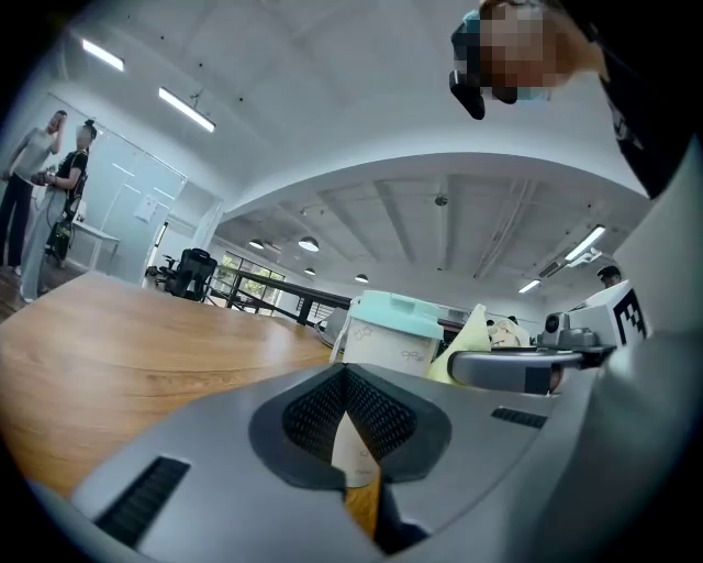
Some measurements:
measured depth of the cup located at [385, 337]: 0.12 m
pixel [374, 276] distance from viewpoint: 7.38 m
distance between pixel [494, 200] and pixel [397, 307]: 4.12 m
depth of pixel [417, 208]: 3.80 m
pixel [385, 138] depth from viewpoint: 1.34 m
